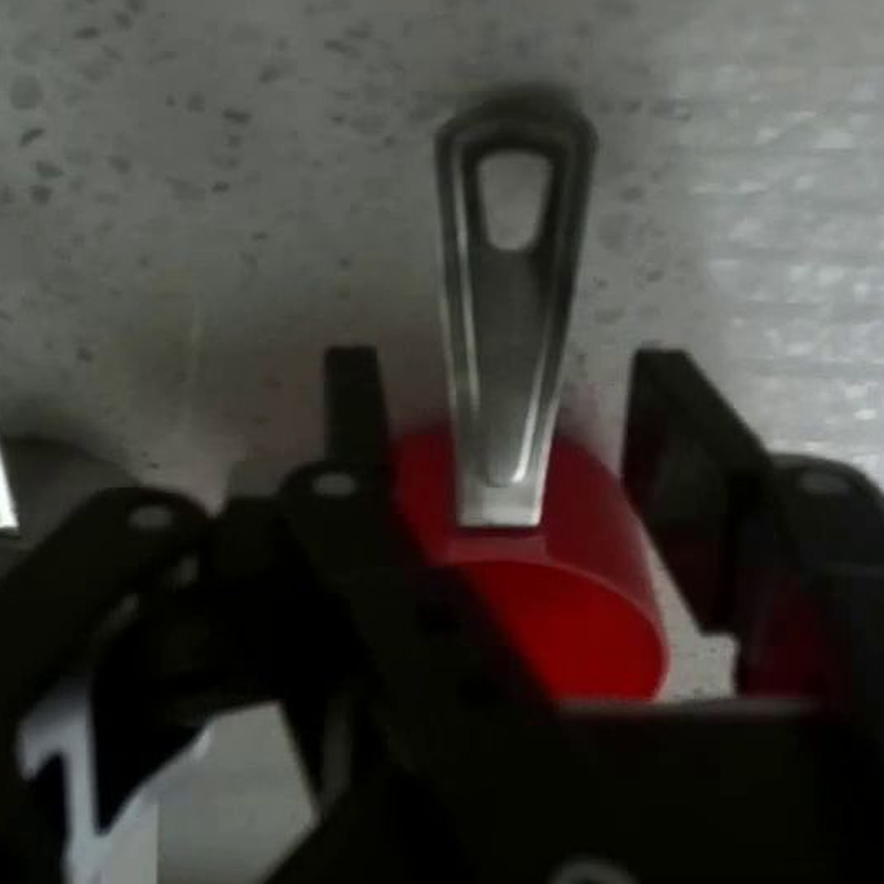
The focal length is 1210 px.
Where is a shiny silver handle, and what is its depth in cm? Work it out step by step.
Location: (509, 225)
Edges: (443, 310), (569, 310)
Size in the image = 569 - 443 = 126 px
Actual size: about 1.7 cm
Distance = focal length * actual size / size in the image = 1210 * 1.7 / 126 = 16.3 cm
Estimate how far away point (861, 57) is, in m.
0.144
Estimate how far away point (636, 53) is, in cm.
14.4
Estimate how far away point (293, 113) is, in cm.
15.4
